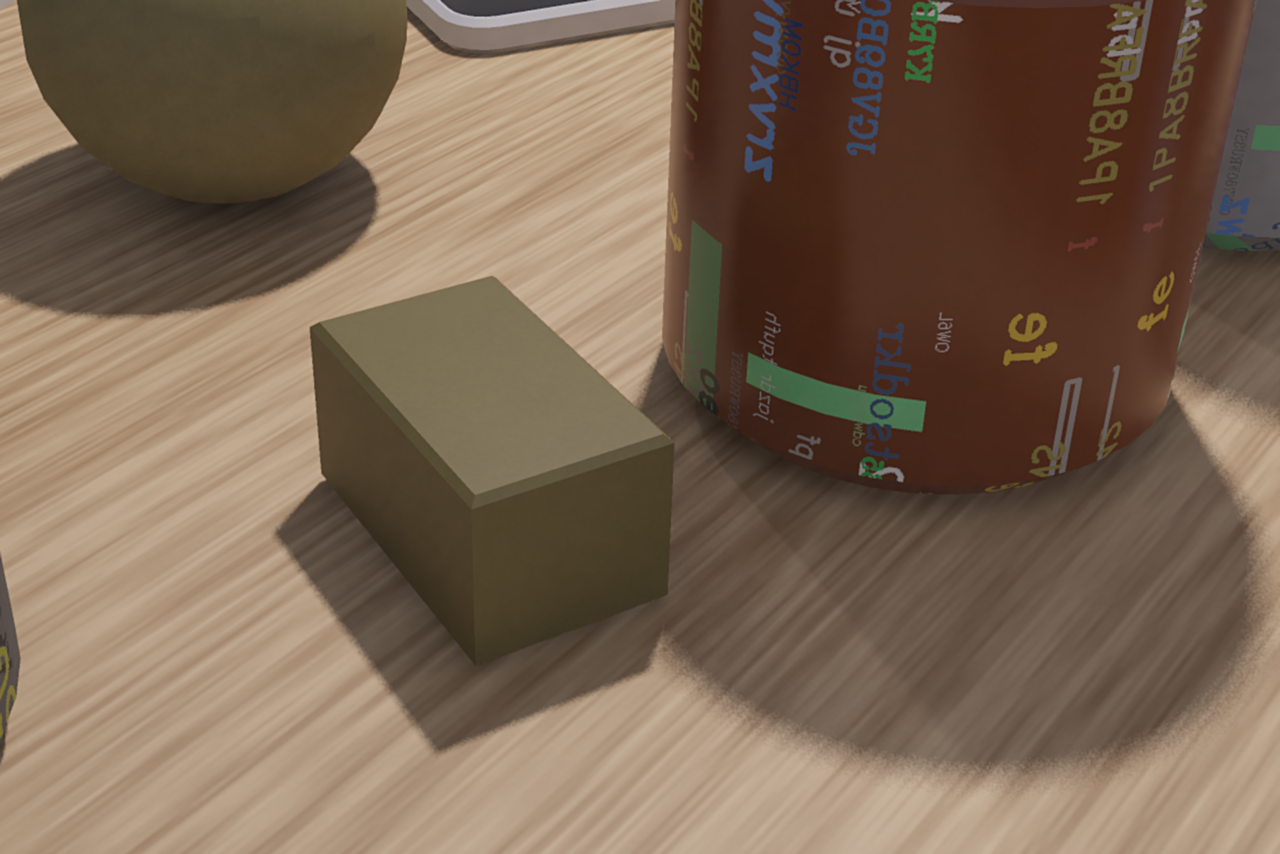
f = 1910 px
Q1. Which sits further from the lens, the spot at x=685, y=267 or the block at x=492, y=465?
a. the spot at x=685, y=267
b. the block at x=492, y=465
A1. a. the spot at x=685, y=267

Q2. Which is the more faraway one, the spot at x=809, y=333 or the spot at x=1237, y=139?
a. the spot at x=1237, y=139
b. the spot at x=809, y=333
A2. a. the spot at x=1237, y=139

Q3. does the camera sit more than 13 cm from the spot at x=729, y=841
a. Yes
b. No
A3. a. Yes

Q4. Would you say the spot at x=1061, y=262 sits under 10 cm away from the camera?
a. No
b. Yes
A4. a. No

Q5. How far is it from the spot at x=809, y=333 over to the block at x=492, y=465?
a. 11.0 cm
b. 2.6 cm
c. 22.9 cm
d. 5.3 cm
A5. d. 5.3 cm

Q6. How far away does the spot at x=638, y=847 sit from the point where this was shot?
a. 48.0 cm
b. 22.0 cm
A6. b. 22.0 cm

